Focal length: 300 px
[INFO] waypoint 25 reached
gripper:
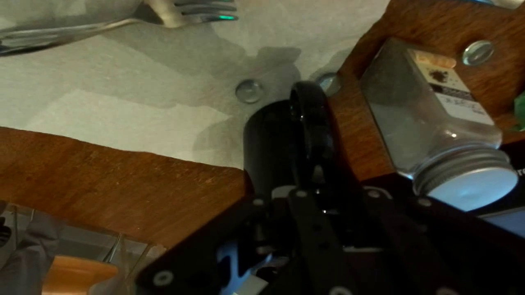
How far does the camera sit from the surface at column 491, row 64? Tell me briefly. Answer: About 0.213 m from the camera.
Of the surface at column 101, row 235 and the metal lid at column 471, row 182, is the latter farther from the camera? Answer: no
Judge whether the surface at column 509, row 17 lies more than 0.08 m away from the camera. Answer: yes
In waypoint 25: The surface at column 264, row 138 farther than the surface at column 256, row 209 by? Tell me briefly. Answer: 0.082 m farther.
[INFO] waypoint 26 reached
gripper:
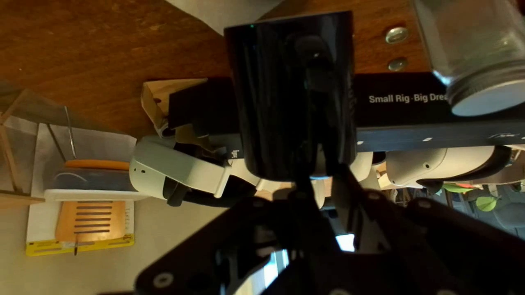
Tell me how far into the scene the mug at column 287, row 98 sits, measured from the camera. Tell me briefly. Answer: Somewhere near 0.148 m.
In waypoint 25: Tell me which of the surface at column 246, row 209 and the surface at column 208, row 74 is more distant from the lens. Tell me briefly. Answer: The surface at column 208, row 74 is further away.
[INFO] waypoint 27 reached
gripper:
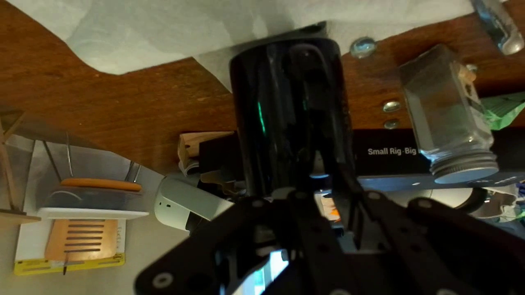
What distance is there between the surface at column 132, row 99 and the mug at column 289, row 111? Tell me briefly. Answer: It comes to 0.188 m.
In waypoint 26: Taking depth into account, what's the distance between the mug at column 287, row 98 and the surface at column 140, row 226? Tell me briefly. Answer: It comes to 2.406 m.
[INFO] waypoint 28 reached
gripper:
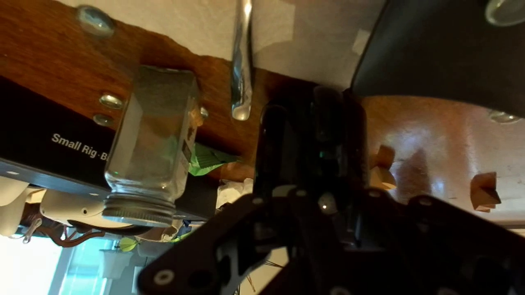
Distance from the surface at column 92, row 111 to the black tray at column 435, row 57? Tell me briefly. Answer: Approximately 0.290 m.
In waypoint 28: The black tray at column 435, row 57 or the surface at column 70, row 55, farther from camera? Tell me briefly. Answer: The surface at column 70, row 55 is further away.
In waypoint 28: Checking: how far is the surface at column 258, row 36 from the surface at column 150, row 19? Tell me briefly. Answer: I'd say 0.060 m.
